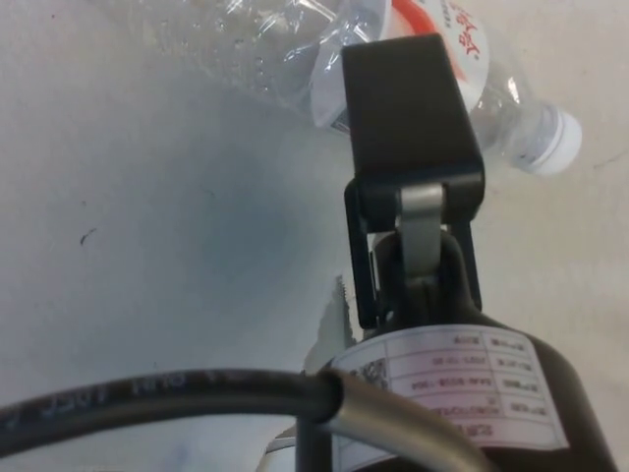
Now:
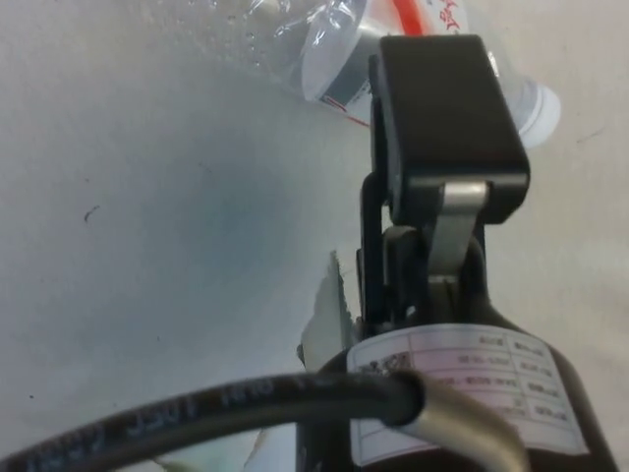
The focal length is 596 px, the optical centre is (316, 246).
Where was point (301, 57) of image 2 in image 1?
[312, 82]
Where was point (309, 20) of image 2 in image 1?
[321, 44]
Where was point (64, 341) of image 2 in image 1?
[57, 366]
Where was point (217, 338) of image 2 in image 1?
[217, 364]
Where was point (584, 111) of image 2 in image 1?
[603, 136]
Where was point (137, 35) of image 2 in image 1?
[137, 55]
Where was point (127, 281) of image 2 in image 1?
[124, 306]
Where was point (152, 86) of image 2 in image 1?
[153, 107]
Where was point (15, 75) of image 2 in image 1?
[9, 94]
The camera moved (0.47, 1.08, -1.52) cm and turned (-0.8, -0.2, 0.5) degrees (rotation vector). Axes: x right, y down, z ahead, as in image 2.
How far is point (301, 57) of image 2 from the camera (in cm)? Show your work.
Same point in image 1: (312, 82)
Lens distortion: small
Without the rotation = (312, 82) rotated by (0.8, 0.2, -0.5) degrees = (313, 73)
Shift in y = 73 - 57 = 16 px
Pixels from centre = 73 - 246 = -173 px
Depth = (focal length * move down - pixels from centre * move ahead) / shift = (596 * 1.08 - (-173) * (-1.52)) / 16 = (643.68 - 262.96) / 16 = 380.72 / 16 = 23.8 cm
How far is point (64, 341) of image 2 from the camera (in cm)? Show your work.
Same point in image 1: (57, 366)
Lens distortion: small
Without the rotation = (57, 366) rotated by (0.8, 0.2, -0.5) degrees = (61, 359)
Shift in y = 359 - 341 = 18 px
Pixels from centre = 359 - 246 = 113 px
Depth = (focal length * move down - pixels from centre * move ahead) / shift = (596 * 1.08 - 113 * (-1.52)) / 18 = (643.68 - (-171.76)) / 18 = 815.44 / 18 = 45.3 cm
